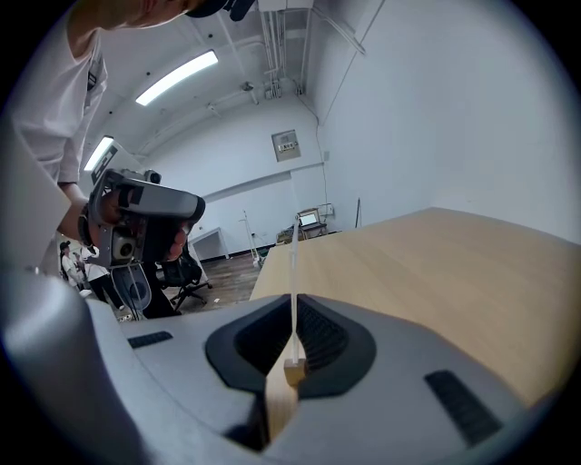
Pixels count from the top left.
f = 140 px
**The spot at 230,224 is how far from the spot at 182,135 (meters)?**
around 2.31 metres

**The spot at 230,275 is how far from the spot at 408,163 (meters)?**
around 2.64 metres

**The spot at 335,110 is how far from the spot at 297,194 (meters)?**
around 1.54 metres

